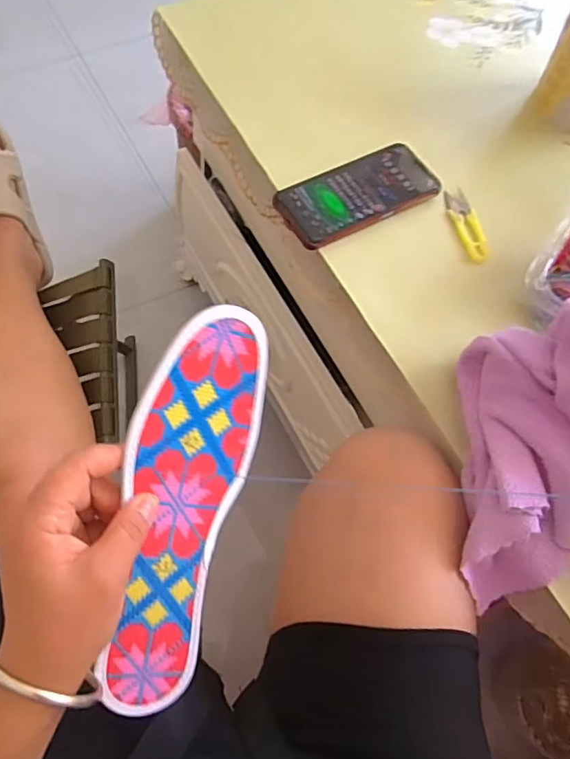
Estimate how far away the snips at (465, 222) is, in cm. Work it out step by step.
Edge pixels: (449, 191), (483, 262)
Real size across the line of sight ≈ 8.0 cm
Size in the image = √((483 − 449)² + (262 − 191)²) = 79 px
Focal length ≈ 520 px
Depth = focal length × real size / size in the image = 520 × 8.0 / 79 = 52.7 cm
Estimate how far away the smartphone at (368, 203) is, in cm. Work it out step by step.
Edge pixels: (285, 225), (423, 163)
Real size across the line of sight ≈ 15.4 cm
Size in the image = √((423 − 285)² + (225 − 163)²) = 151 px
Depth = focal length × real size / size in the image = 520 × 15.4 / 151 = 53.0 cm
